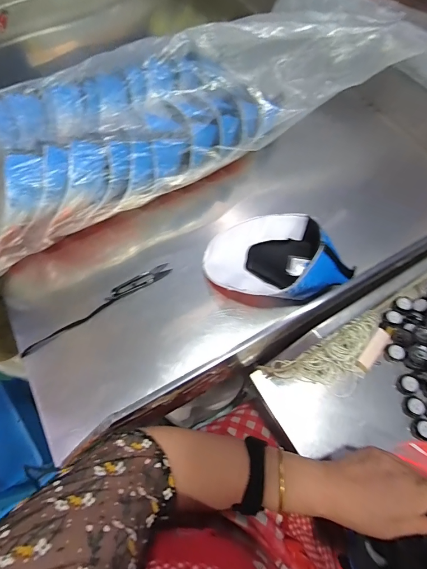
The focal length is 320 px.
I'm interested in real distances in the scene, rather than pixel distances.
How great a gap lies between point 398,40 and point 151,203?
1.601ft

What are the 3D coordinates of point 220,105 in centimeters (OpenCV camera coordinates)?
(1.1, -29.3, 52.4)

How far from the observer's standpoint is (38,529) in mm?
198

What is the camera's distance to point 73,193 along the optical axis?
48.2 cm

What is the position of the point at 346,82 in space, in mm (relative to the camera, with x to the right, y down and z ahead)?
(233, -354, 559)

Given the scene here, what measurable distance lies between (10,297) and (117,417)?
0.35m

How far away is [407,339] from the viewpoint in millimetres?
462

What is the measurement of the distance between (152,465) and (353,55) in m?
0.65

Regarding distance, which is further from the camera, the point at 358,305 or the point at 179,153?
the point at 179,153

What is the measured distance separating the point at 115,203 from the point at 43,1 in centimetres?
81.6

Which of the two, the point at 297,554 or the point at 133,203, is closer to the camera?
the point at 297,554

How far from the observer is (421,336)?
0.46 metres

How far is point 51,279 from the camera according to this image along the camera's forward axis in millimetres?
586

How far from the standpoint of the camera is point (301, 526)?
1.489ft

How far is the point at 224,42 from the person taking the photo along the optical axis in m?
0.52

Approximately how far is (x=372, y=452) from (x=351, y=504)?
0.190 feet

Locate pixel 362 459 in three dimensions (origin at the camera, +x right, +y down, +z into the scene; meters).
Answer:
(0.160, 0.188, 0.344)

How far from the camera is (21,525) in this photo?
0.20 meters

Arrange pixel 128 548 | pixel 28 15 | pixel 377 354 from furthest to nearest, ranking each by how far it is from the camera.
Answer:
pixel 28 15
pixel 377 354
pixel 128 548

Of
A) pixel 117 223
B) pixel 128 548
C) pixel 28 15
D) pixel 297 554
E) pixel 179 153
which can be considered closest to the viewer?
pixel 128 548

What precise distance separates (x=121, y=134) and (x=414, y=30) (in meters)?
0.49

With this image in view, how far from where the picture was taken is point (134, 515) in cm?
24.8

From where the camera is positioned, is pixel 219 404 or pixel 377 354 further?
pixel 219 404
